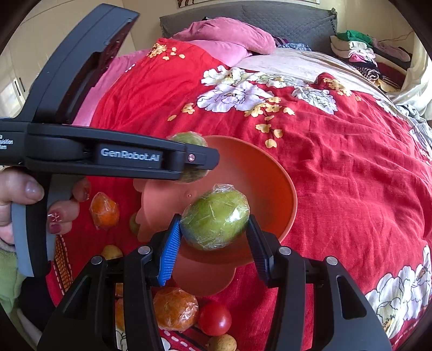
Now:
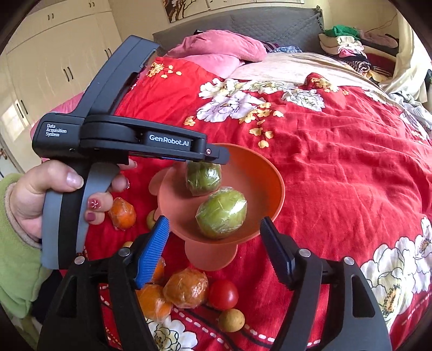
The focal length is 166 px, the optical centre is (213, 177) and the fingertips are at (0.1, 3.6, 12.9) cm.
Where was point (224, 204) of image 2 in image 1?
[217, 211]
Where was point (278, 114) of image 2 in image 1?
[289, 111]
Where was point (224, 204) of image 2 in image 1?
[217, 210]
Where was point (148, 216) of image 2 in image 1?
[131, 218]
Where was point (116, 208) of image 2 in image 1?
[97, 205]
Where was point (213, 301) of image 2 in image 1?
[203, 327]
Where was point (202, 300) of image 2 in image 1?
[190, 325]
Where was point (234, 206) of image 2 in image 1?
[231, 215]
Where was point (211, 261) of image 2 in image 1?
[201, 284]
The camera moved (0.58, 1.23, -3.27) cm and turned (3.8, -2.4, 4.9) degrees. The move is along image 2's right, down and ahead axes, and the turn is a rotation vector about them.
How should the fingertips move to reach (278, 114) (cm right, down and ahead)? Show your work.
Match in image 1: (289, 111)
Lens distortion: too large to triangulate
Depth ≈ 26.1 cm
Right of the camera ≈ 11.4 cm
Down from the camera ≈ -11.2 cm
From the fingertips = (right, down, depth) - fingertips = (11.4, -11.2, 26.1) - (0.1, 3.6, 12.9) = (11.3, -14.8, 13.2) cm
Between the fingers? no
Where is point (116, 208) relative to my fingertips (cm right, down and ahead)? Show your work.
Match in image 1: (97, 205)
Lens distortion: too large to triangulate
Depth ≈ 18.5 cm
Right of the camera ≈ -12.6 cm
Down from the camera ≈ 3.9 cm
From the fingertips = (right, down, depth) - fingertips = (-12.6, 3.9, 18.5) - (0.1, 3.6, 12.9) = (-12.7, 0.3, 5.6) cm
Between the fingers? no
